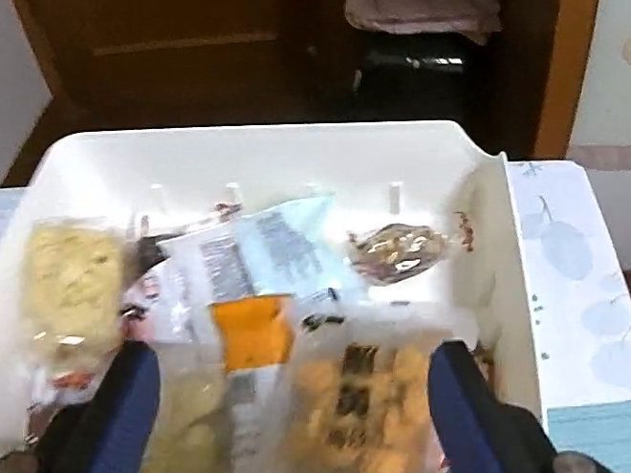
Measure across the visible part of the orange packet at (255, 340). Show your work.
True span: about 4.1 cm
Edge pixels: (248, 297), (260, 367)
Apparent span = sqrt((260 - 248)^2 + (367 - 297)^2) = 71 px
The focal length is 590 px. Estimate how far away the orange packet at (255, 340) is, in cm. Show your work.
Depth = focal length * true span / apparent span = 590 * 4.1 / 71 = 34.1 cm
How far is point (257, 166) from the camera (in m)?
0.402
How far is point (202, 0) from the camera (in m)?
1.413
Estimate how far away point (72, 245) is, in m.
0.341
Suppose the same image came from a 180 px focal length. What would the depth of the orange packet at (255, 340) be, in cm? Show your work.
Depth = focal length * true span / apparent span = 180 * 4.1 / 71 = 10.4 cm
